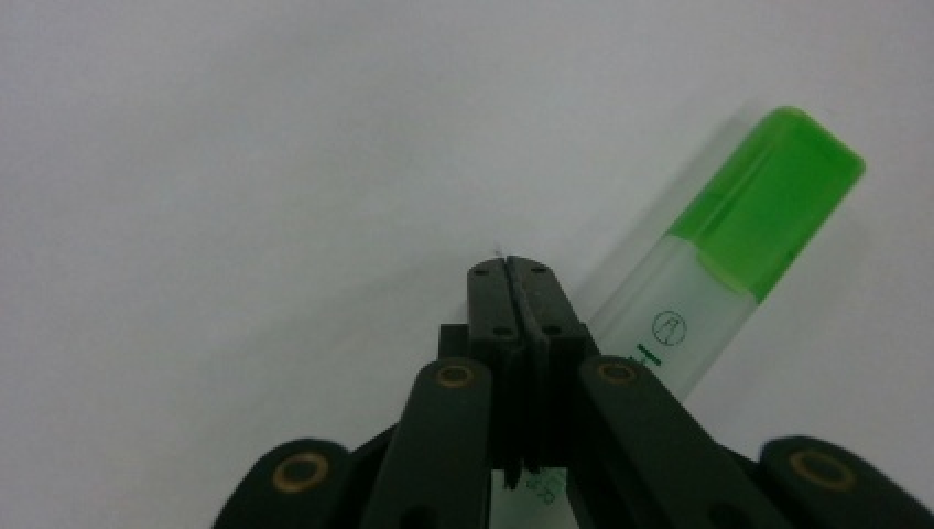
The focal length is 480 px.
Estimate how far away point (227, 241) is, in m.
0.12
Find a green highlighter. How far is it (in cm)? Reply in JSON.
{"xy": [670, 320], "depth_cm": 11.1}
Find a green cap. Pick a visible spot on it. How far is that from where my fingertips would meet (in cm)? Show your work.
Where the fingertips would meet: pixel (507, 296), depth ~ 11.4 cm
Green cap: pixel (750, 221), depth ~ 10.3 cm
Ahead = object depth - fingertip depth = 10.3 - 11.4 = -1.1 cm
Right of the fingertips ~ 5.2 cm
Down from the fingertips ~ -1.7 cm
Straight-line distance = sqrt(ahead**2 + right**2 + down**2) = sqrt((-1.1)**2 + 5.2**2 + (-1.7)**2) = 5.6 cm
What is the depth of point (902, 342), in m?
0.11
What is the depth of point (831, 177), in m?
0.10
